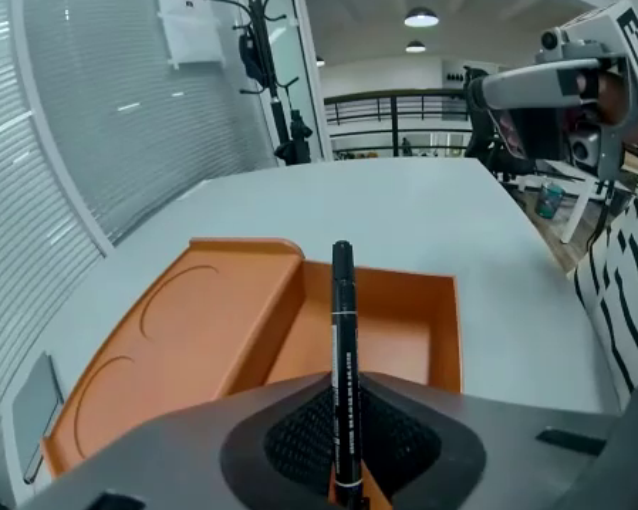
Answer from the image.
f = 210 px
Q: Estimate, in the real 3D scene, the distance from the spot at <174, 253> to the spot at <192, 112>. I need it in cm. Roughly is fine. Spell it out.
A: seventy-six centimetres
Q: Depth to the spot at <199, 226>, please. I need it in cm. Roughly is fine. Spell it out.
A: forty-eight centimetres
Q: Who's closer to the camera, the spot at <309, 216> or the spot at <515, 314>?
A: the spot at <515, 314>
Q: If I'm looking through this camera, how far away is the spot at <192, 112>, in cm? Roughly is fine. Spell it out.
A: seventy-nine centimetres
